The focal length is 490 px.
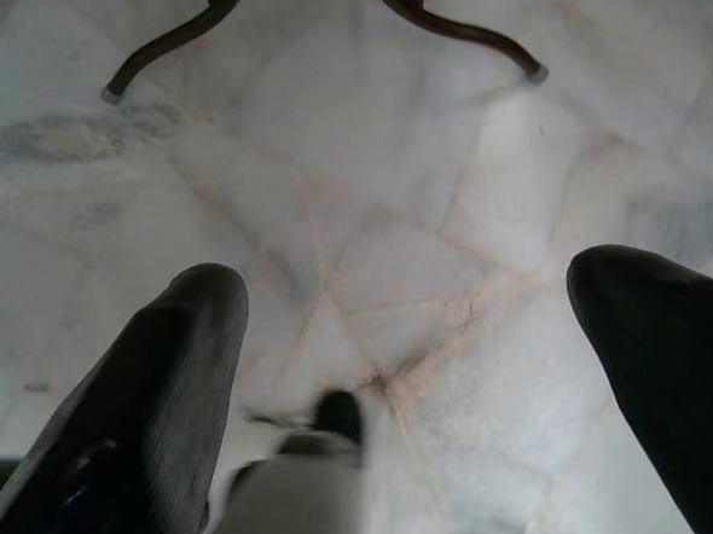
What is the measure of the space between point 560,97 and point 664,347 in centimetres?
73.1

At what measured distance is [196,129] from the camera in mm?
693

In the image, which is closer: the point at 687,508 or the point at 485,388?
the point at 687,508

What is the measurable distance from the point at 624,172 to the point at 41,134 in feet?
2.77

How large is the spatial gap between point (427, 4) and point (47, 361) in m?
0.74

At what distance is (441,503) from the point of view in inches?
24.59

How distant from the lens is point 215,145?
68.8cm

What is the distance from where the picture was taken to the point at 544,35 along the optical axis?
28.73 inches

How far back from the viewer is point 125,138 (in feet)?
2.27

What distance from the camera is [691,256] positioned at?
0.68 m

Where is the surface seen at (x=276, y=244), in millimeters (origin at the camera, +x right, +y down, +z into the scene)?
(-110, -30, 667)

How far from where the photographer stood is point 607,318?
0.295ft

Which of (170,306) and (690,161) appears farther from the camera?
(690,161)

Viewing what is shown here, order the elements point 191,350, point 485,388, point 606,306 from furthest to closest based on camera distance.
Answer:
point 485,388
point 606,306
point 191,350

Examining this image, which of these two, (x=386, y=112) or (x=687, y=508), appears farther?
(x=386, y=112)

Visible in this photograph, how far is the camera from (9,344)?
0.65 meters

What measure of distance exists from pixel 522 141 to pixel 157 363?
710mm

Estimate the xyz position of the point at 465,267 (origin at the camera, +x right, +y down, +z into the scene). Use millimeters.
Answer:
(148, 1, 665)

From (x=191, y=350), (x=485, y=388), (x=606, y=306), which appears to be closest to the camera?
(x=191, y=350)

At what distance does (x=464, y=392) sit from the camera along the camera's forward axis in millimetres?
643

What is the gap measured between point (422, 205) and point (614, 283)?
23.54 inches

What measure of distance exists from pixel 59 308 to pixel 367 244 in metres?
0.43

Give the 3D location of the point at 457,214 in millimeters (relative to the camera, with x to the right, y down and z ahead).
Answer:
(139, -73, 676)
